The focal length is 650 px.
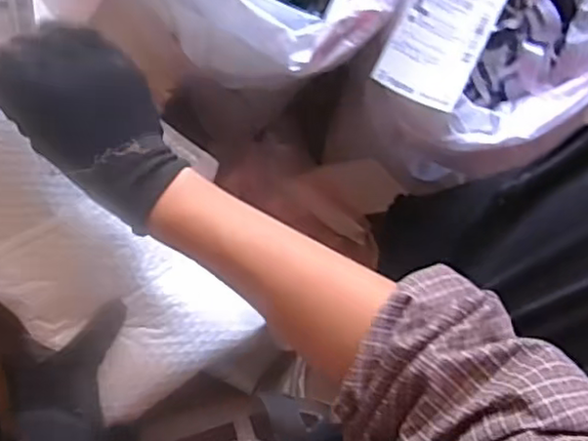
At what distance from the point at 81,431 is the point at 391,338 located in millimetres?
227

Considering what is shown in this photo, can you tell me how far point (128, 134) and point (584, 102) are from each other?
457mm

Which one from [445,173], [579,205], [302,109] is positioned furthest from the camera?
[302,109]

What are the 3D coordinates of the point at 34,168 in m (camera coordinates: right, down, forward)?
(-0.196, -0.039, 0.478)

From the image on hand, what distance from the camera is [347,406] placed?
1.239ft

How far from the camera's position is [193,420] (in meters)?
0.758

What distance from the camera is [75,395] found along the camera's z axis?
444 mm

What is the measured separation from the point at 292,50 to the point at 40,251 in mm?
264

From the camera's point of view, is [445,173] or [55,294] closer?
[55,294]

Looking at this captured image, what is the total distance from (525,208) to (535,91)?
0.247 metres

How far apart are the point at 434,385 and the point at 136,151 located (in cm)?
22.5

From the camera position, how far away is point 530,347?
35.6 cm

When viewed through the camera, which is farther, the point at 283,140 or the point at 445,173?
the point at 283,140

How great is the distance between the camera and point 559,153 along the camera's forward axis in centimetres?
47.0

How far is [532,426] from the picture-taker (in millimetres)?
324

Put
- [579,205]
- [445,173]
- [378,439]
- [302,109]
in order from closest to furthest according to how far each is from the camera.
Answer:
[378,439] → [579,205] → [445,173] → [302,109]

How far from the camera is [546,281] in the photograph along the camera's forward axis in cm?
45.2

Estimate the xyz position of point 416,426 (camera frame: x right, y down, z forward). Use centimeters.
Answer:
(6.5, 11.0, 35.5)

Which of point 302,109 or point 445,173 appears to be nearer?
point 445,173

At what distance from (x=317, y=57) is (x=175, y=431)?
0.456 meters

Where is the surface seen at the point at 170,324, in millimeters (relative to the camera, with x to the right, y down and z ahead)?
(-99, 83, 514)

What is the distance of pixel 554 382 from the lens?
33.6cm

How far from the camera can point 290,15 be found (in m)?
0.563
